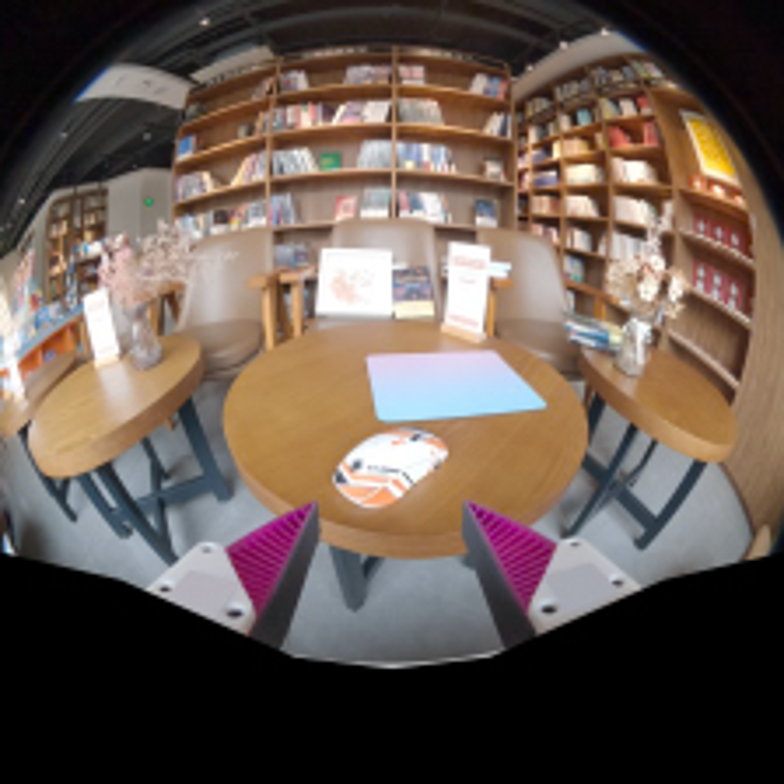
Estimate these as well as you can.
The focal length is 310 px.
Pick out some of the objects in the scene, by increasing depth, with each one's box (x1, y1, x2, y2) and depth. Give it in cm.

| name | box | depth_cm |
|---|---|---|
| white orange computer mouse | [332, 427, 448, 508] | 28.3 |
| wooden side table | [224, 318, 588, 609] | 39.7 |
| pink blue mouse pad | [368, 350, 546, 424] | 48.5 |
| glass vase | [126, 301, 161, 371] | 50.2 |
| glass vase | [612, 315, 651, 378] | 51.5 |
| white sign stand | [441, 242, 490, 343] | 61.1 |
| white framed picture | [315, 248, 392, 318] | 112.3 |
| dark book | [392, 266, 434, 318] | 113.6 |
| beige leather chair | [175, 228, 273, 378] | 113.9 |
| beige leather chair | [308, 217, 444, 329] | 117.8 |
| beige leather chair | [476, 228, 581, 378] | 124.2 |
| dark book | [476, 200, 497, 228] | 187.1 |

